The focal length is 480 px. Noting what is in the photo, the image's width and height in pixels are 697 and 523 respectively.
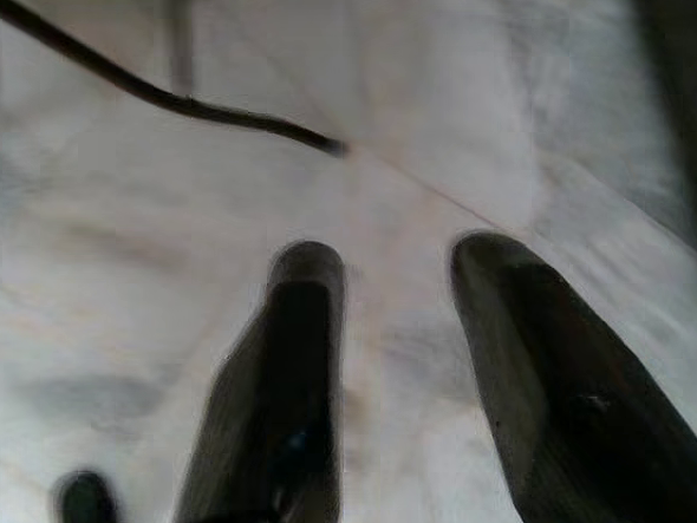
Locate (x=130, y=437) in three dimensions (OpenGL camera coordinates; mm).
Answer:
(-285, -230, -626)

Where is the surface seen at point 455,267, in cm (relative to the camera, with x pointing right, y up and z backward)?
(2.3, -0.1, -10.2)

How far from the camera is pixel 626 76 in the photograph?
808 millimetres

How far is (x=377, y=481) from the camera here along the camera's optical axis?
2.073ft

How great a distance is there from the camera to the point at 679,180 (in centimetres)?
77.9

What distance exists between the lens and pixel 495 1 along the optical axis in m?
0.82

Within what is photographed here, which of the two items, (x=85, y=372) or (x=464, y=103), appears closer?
(x=85, y=372)

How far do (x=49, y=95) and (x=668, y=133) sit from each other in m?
1.03

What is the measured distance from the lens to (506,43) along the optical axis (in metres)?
0.81

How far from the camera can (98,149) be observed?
770 millimetres

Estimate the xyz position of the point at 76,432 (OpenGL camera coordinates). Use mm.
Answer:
(-355, -223, -622)

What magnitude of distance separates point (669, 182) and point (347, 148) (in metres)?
0.52

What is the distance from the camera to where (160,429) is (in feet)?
2.05

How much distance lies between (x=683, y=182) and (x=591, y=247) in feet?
0.70

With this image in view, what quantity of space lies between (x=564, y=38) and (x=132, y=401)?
2.890 feet

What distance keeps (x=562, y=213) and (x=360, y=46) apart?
0.43 m

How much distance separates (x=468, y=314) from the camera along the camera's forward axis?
3.56 inches

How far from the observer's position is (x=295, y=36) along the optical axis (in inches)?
31.96

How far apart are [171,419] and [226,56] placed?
0.58 metres

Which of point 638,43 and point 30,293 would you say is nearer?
point 30,293
